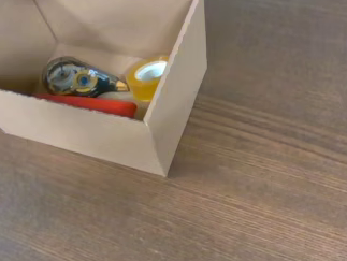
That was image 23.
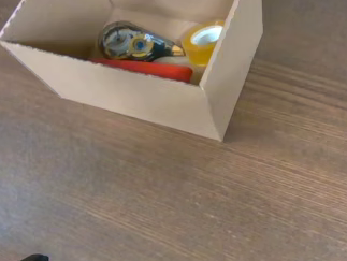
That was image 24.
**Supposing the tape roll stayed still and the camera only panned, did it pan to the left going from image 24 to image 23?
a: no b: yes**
a: no

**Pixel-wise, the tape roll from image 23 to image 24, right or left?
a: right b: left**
a: right

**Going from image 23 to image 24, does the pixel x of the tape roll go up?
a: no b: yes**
b: yes

